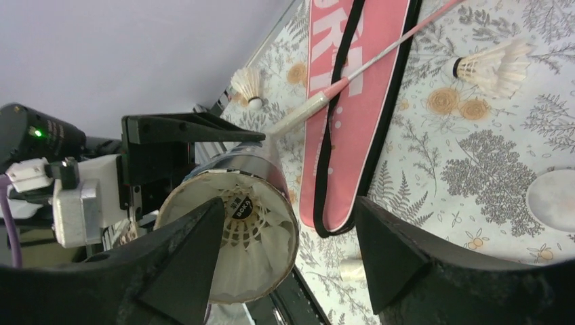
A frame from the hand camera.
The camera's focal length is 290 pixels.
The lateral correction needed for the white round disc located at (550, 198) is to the right.
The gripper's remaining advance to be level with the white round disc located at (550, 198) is 9.0 cm.
